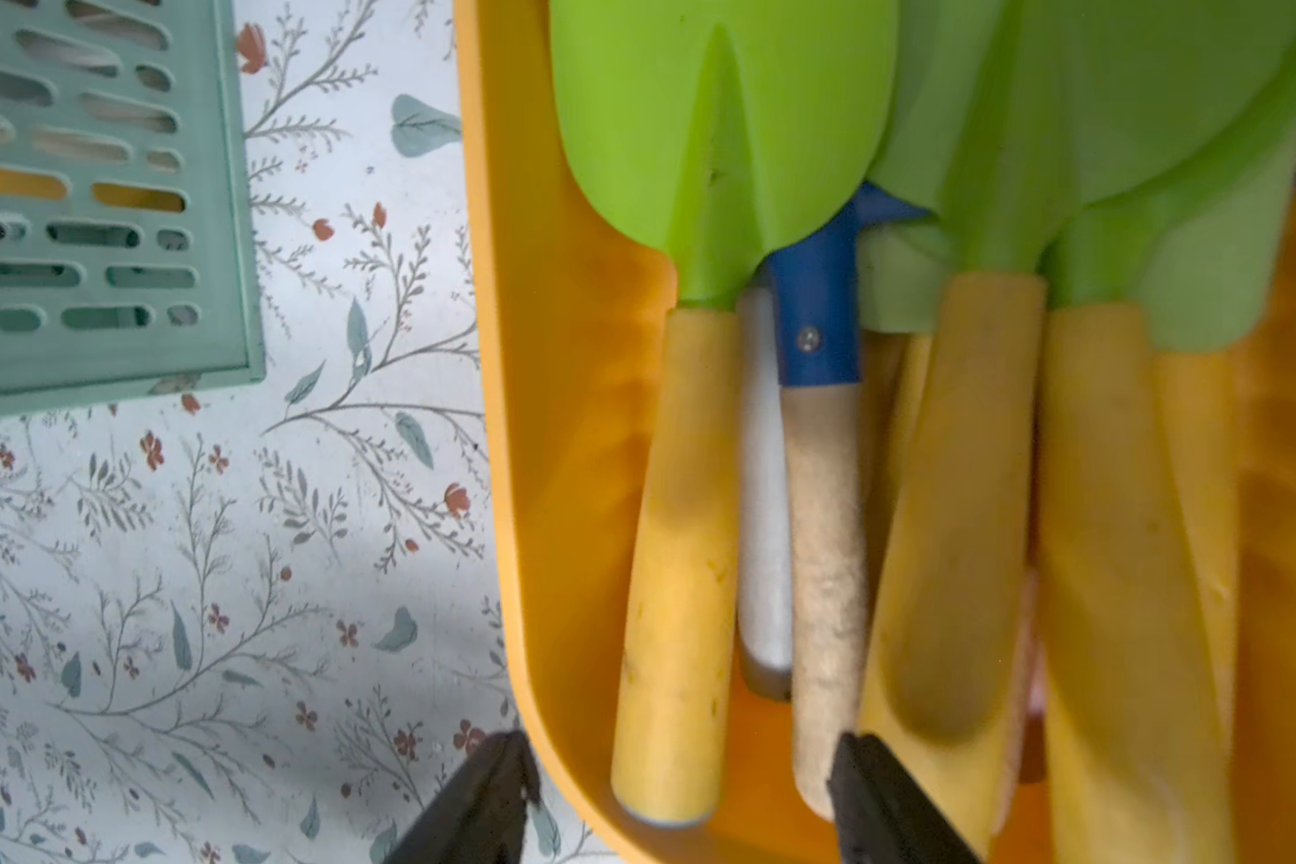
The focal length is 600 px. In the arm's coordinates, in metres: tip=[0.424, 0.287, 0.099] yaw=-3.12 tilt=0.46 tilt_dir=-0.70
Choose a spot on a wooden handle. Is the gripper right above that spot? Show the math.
Wooden handle: pixel (823, 548)
Going straight down, the gripper lands at: (762, 623)
Error right in the picture: about 0.014 m
Error up in the picture: about 0.022 m
Picture right, in the arm's axes = (cos(yaw), sin(yaw)) = (cos(-3.12), sin(-3.12)) = (-1.000, -0.022)
Picture up, in the arm's axes = (-sin(yaw), cos(yaw)) = (0.022, -1.000)
Move = error right * picture right + error up * picture up = 0.014 * (-1.000, -0.022) + 0.022 * (0.022, -1.000) = (-0.014, -0.022) m
Target = tip + move = (0.424, 0.287) + (-0.014, -0.022) = (0.410, 0.265) m
Length of the move = sqrt((-0.014)^2 + (-0.022)^2) = 0.026 m
Lined up (within 0.02 m)? 0.026 >= 0.02, so no
